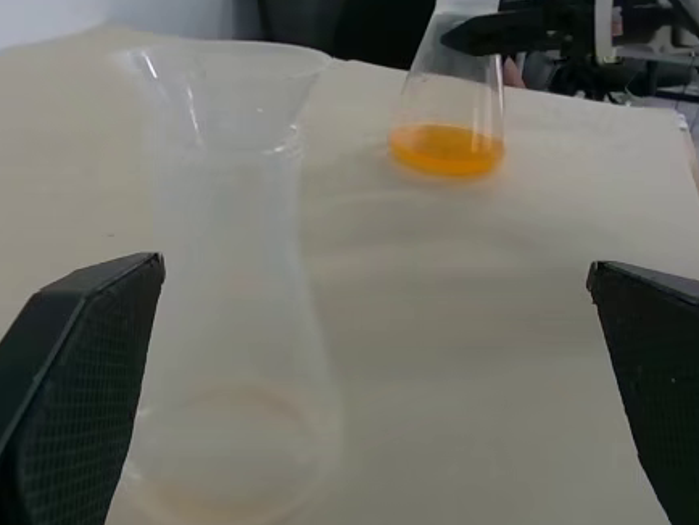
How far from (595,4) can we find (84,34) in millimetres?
640

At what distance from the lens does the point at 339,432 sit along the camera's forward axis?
0.240 meters

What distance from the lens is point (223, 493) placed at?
212 millimetres

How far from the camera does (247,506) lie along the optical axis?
20.9 centimetres

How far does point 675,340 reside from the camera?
0.261ft

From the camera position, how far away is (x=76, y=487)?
0.225ft

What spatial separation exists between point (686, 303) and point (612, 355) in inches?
0.84

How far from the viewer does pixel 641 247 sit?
0.398 m

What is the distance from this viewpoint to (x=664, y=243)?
1.331 ft

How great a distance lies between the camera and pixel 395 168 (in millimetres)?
471

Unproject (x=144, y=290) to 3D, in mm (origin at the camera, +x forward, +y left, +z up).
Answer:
(92, 30, -4)

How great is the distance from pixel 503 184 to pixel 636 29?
13.4cm

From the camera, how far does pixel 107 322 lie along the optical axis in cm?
7.7

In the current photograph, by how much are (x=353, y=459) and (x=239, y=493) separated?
0.139 feet

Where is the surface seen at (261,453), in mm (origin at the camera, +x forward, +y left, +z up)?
(227, 31, -68)

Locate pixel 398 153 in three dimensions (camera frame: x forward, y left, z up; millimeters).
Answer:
(472, -36, 81)
